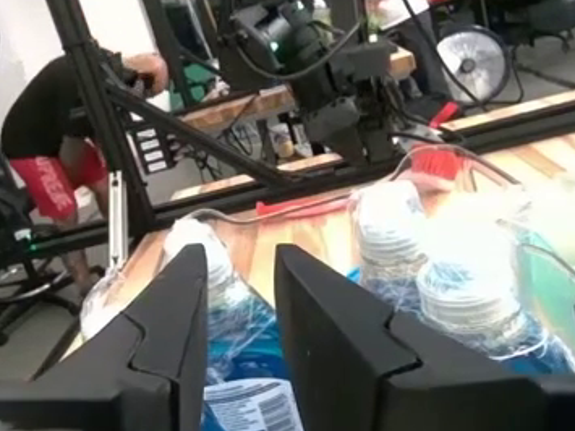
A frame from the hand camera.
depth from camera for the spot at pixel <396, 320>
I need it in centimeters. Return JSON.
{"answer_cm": 7.8}
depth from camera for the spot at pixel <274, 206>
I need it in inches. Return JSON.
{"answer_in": 29.7}
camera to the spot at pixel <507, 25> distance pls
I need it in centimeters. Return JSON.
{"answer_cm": 396.5}
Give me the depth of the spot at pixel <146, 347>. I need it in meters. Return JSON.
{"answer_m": 0.065}
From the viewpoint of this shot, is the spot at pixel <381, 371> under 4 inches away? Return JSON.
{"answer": true}
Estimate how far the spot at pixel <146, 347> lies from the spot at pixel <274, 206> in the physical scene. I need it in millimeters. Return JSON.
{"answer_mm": 691}
